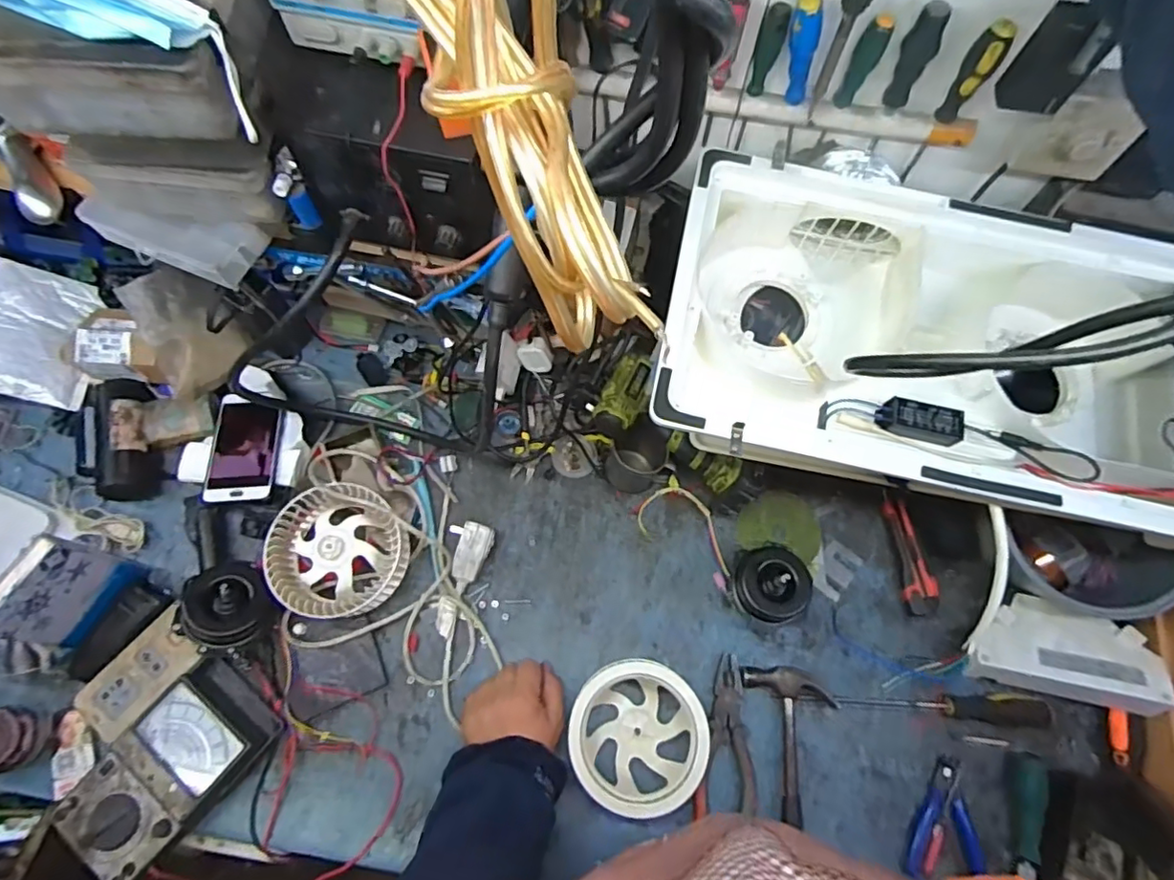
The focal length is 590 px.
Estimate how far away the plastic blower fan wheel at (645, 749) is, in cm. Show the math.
Edges: (638, 658), (638, 820)
Physical size parallel to the image plane ≈ 17.3 cm
Apparent size = 820 − 658 = 162 px
Depth = focal length × physical size ÷ apparent size = 590 × 17.3 ÷ 162 = 63.0 cm
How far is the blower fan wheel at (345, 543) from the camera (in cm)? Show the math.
Edges: (262, 551), (411, 551)
Physical size parallel to the image plane ≈ 17.4 cm
Apparent size = 411 − 262 = 149 px
Depth = focal length × physical size ÷ apparent size = 590 × 17.4 ÷ 149 = 68.9 cm
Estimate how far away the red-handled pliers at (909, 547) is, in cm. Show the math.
Edges: (895, 491), (924, 617)
Physical size parallel to the image plane ≈ 16.3 cm
Apparent size = √((924 − 895)² + (617 − 491)²) = 129 px
Depth = focal length × physical size ÷ apparent size = 590 × 16.3 ÷ 129 = 74.6 cm
